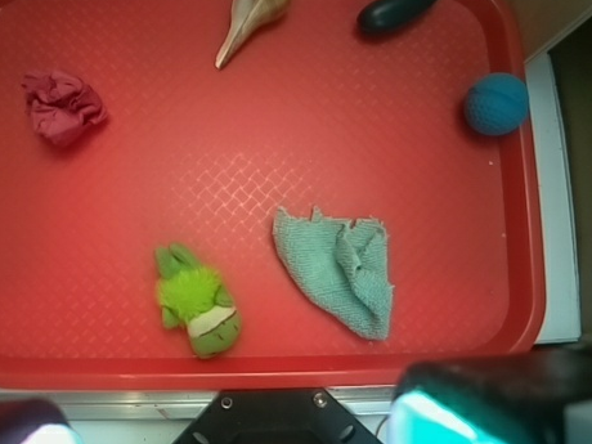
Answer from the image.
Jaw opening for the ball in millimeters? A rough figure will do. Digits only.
40
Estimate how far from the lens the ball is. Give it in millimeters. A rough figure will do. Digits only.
263
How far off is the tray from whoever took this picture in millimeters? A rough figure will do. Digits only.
291
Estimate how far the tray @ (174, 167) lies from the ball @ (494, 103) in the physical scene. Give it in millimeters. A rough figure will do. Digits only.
215
